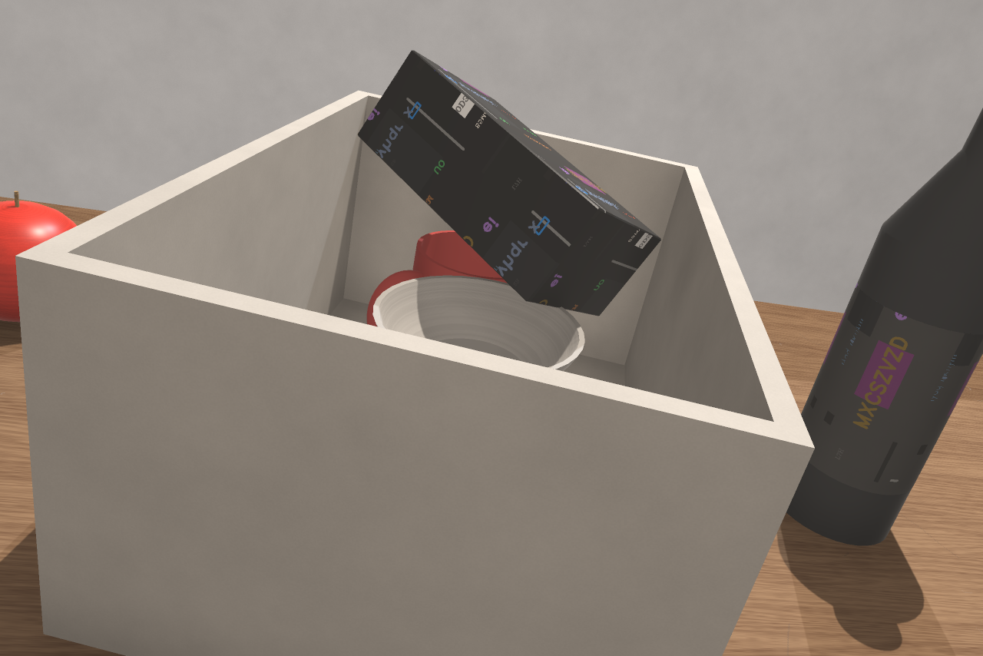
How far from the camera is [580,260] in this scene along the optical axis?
1.418 ft

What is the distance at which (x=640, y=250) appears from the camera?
1.561 ft

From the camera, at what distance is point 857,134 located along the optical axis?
0.867 meters

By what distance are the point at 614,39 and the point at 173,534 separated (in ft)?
2.174

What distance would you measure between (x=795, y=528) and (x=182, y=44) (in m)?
0.673

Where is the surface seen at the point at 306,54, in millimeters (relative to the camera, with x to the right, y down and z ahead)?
(-179, -264, 767)

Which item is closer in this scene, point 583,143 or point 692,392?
point 692,392

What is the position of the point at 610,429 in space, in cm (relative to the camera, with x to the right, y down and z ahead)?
(3.8, 3.2, 25.1)

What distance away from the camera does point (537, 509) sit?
0.879 ft

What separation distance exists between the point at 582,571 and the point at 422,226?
394 mm

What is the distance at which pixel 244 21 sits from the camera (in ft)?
2.455

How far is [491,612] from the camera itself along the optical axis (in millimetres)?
290

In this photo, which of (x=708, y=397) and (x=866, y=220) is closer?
(x=708, y=397)

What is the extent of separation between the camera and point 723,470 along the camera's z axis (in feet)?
0.825

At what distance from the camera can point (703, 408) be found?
0.830ft

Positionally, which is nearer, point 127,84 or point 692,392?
point 692,392

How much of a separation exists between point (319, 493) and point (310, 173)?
0.899 ft
